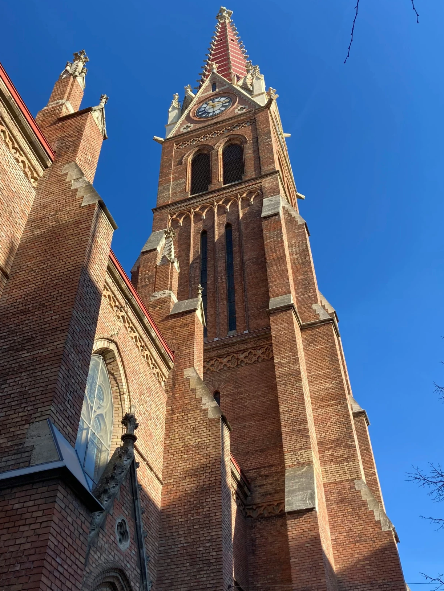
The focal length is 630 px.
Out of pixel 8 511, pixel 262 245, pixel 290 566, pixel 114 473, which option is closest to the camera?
pixel 8 511

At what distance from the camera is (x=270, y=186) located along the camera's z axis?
80.5ft

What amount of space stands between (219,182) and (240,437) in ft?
43.2

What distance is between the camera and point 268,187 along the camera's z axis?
2449 centimetres

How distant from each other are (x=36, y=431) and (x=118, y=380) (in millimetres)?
4707

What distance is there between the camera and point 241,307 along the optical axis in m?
20.5

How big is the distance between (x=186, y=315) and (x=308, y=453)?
429cm

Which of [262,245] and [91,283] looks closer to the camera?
[91,283]

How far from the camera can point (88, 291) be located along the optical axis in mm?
7962

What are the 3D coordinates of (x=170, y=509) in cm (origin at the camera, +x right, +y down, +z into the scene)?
(-91, 379, 1118)

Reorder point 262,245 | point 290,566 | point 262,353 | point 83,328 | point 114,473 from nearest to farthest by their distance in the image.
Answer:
point 83,328, point 114,473, point 290,566, point 262,353, point 262,245

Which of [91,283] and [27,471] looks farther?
[91,283]

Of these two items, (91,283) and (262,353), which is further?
(262,353)

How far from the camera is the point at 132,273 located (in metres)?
21.7

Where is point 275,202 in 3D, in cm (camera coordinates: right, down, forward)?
(196, -343, 2315)

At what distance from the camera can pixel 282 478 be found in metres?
14.9

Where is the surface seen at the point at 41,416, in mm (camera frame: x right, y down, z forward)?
(-1874, 1257, 6453)

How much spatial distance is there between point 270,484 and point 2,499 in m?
10.0

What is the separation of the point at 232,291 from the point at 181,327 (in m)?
7.27

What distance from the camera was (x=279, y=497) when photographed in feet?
48.0

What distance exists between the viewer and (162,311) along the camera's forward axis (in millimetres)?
14907

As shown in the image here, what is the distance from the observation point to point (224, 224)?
79.0 ft

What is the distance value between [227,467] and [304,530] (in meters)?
2.37
